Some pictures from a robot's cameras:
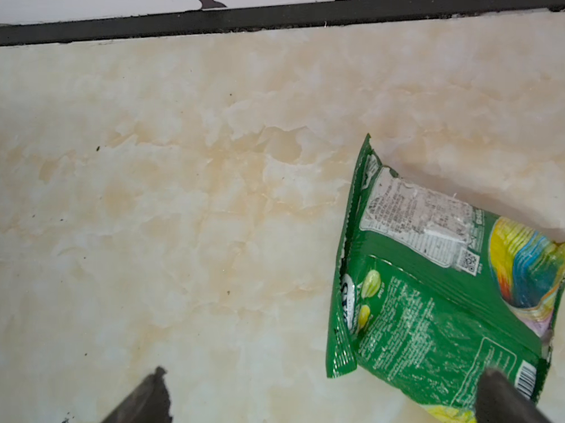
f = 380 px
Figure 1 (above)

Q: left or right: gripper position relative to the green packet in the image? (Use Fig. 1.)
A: Left.
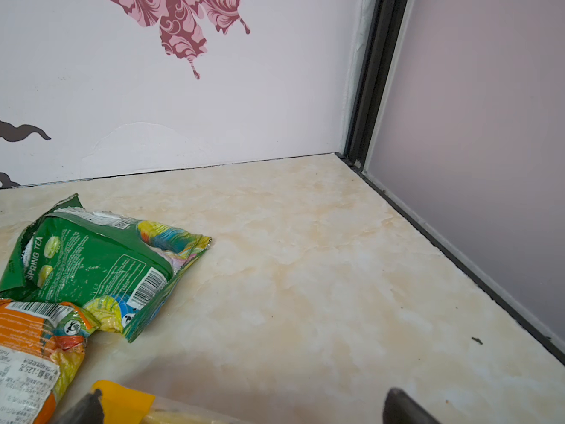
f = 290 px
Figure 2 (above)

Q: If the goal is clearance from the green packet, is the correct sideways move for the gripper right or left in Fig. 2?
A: Right.
